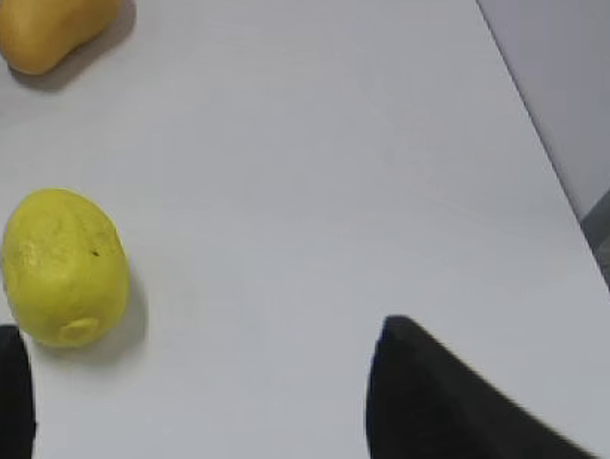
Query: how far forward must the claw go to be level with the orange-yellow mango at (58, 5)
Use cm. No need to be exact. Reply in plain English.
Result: Around 38 cm to go.
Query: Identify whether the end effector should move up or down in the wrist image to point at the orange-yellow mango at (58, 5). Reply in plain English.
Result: Go up to aim at the orange-yellow mango at (58, 5).
